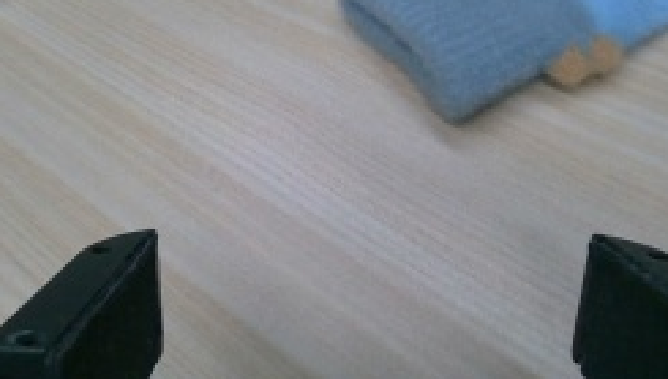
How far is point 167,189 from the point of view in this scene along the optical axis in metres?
0.155

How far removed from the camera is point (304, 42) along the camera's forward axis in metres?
0.176

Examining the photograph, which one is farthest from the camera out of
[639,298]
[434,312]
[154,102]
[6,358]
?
[154,102]

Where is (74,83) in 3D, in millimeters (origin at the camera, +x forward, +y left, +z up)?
(180, 79, 32)

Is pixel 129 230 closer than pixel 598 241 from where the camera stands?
No

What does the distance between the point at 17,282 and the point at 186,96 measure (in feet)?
0.222

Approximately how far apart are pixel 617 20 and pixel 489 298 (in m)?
0.082

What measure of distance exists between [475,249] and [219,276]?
0.197 ft

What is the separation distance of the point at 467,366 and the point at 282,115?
8.2cm

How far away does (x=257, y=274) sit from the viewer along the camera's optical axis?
139mm

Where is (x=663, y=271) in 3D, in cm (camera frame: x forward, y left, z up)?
(8.1, -4.5, -1.1)

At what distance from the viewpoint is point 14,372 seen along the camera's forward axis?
60 mm

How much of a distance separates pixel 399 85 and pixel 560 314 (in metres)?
0.073

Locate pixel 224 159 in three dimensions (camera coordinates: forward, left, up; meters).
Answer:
(0.158, 0.029, 0.008)

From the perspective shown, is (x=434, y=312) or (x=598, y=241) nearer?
(x=598, y=241)

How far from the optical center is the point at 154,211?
15.2 cm

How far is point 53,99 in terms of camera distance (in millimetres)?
177

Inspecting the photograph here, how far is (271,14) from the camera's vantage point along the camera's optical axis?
18.5cm

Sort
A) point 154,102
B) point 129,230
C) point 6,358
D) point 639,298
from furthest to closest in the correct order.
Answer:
point 154,102
point 129,230
point 639,298
point 6,358

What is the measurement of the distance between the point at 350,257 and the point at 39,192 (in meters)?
0.088

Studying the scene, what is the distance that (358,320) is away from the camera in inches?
5.13

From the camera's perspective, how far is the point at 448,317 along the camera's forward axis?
0.129 m

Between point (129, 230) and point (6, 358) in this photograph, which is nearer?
point (6, 358)
